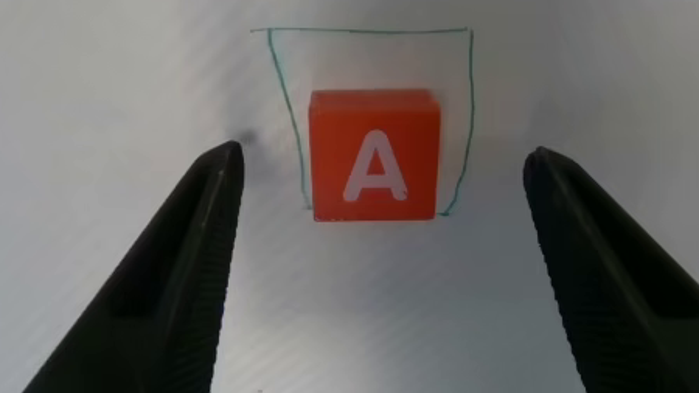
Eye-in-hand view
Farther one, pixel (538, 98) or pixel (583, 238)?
pixel (538, 98)

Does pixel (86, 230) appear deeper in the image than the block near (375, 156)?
yes

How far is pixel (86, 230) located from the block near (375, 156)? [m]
0.086 metres

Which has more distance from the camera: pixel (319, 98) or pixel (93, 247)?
pixel (93, 247)

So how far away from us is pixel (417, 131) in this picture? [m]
0.112 metres

